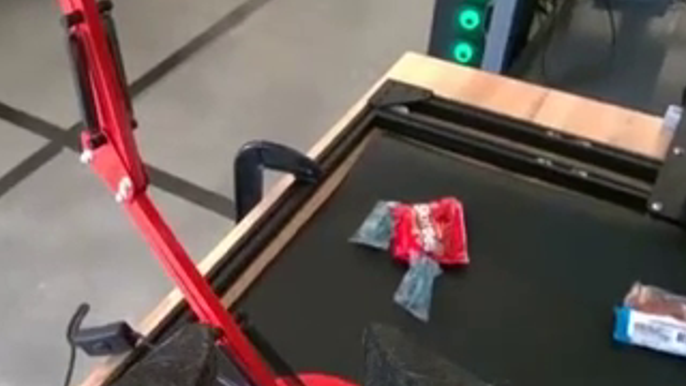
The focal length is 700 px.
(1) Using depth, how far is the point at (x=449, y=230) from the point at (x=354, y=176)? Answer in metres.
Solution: 0.130m.
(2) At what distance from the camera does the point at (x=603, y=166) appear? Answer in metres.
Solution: 0.799m.
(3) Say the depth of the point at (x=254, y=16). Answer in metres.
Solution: 2.990m.
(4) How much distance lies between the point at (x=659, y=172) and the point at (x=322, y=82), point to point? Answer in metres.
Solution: 1.899m.
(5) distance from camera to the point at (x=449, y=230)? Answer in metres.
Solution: 0.701m.
